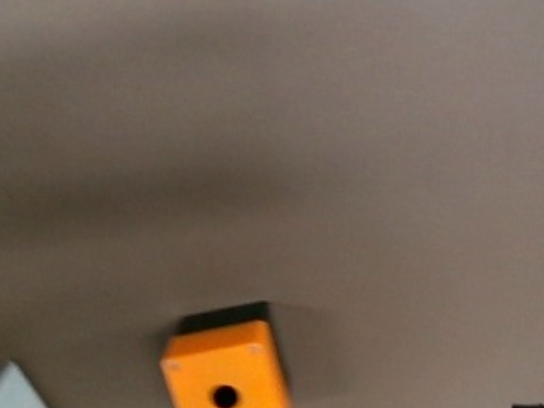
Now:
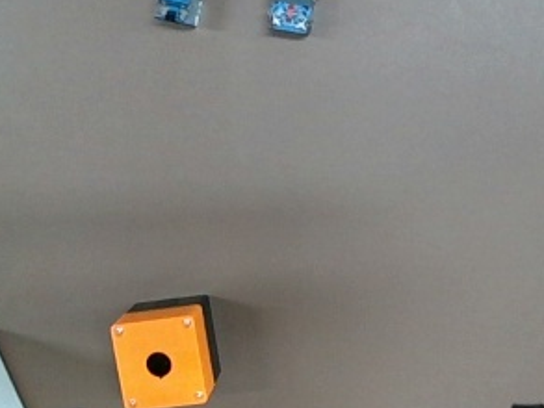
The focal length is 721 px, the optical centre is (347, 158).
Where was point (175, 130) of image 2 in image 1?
[209, 114]
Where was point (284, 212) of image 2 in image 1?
[352, 200]
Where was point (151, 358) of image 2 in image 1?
[215, 392]
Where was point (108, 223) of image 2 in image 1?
[139, 230]
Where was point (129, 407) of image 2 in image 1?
out of view
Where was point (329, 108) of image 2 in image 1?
[400, 72]
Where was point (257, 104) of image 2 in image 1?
[309, 74]
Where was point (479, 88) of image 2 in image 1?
out of view
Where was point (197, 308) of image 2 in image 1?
[260, 327]
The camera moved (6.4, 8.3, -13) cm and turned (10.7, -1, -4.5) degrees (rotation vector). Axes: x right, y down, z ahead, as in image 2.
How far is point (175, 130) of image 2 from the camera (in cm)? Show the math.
Match in image 1: (209, 114)
Lens distortion: small
Without the rotation = (209, 114) rotated by (-10.7, 1, 4.5) degrees = (220, 239)
Parallax in y = 239 - 130 = 109 px
Pixels from centre = 239 - 158 = 81 px
Depth = (focal length * move down - pixels from centre * move ahead) / parallax = (721 * 8.3 - 81 * (-13)) / 109 = (5984.3 - (-1053)) / 109 = 7037.3 / 109 = 64.6 cm
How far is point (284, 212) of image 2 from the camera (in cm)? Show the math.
Match in image 1: (352, 200)
Lens distortion: small
Without the rotation = (352, 200) rotated by (-10.7, 1, 4.5) degrees = (356, 339)
Parallax in y = 339 - 212 = 127 px
Pixels from centre = 339 - 158 = 181 px
Depth = (focal length * move down - pixels from centre * move ahead) / parallax = (721 * 8.3 - 181 * (-13)) / 127 = (5984.3 - (-2353)) / 127 = 8337.3 / 127 = 65.6 cm
